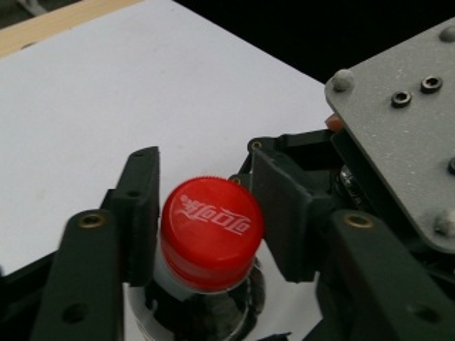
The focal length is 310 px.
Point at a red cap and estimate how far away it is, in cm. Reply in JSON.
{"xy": [212, 223], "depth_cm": 8.9}
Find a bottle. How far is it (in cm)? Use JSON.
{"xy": [204, 206], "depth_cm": 9.3}
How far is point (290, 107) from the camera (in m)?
0.419
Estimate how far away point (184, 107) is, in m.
0.395
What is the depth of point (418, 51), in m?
0.100
